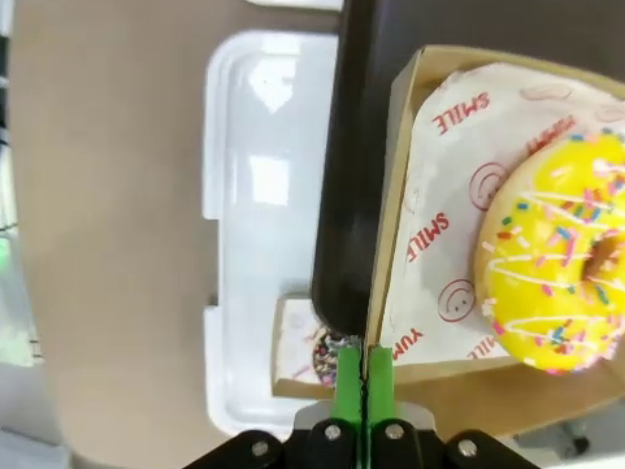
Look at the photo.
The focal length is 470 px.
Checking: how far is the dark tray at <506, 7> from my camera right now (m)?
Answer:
0.251m
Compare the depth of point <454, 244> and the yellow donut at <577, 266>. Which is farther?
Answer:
Point <454, 244>
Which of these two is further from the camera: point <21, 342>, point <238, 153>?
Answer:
Point <21, 342>
